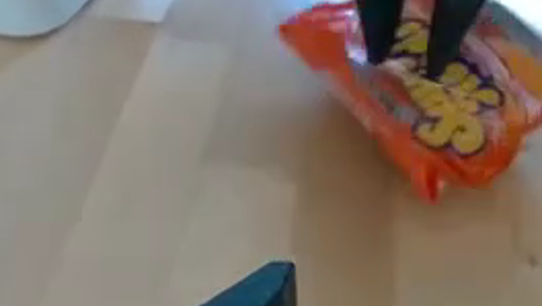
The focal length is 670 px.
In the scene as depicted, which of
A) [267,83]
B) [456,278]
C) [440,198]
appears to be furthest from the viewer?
[267,83]

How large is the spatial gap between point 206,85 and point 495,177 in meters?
0.165

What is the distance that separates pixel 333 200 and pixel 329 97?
7.6 cm

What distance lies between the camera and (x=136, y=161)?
335 millimetres

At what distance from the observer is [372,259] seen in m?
0.292

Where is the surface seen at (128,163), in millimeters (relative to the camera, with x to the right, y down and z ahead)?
(-66, 5, 334)

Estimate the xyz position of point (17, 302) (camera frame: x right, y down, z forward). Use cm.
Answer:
(-9.7, 5.9, 27.8)

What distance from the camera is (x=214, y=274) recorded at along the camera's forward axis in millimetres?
287

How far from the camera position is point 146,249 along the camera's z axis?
297 mm

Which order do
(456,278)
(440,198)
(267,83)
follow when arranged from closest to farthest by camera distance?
1. (456,278)
2. (440,198)
3. (267,83)

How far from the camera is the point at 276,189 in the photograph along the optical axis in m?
0.322

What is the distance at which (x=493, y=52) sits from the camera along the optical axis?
0.311 meters

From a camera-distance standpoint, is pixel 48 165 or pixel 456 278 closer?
pixel 456 278

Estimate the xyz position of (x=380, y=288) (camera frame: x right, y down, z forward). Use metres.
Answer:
(0.047, 0.058, 0.280)

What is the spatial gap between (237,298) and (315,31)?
0.851 feet

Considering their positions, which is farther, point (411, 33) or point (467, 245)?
point (411, 33)

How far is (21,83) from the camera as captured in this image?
0.377 m

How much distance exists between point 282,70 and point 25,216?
15.7 cm

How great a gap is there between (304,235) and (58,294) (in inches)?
4.06

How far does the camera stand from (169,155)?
338 mm

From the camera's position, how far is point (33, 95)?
0.368 m

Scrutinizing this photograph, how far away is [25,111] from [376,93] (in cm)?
17.8
